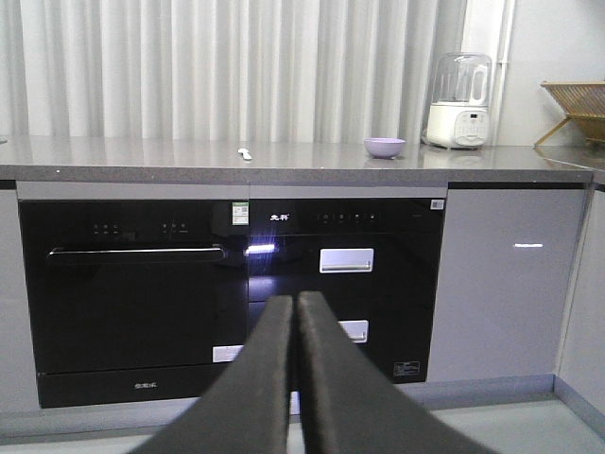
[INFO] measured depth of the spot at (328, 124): 191.5 cm.
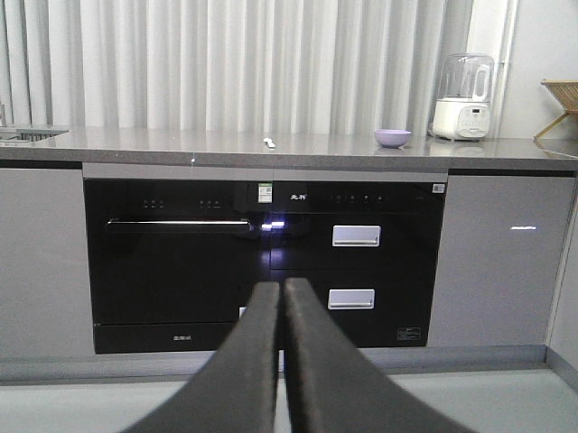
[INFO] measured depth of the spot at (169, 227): 141.8 cm.
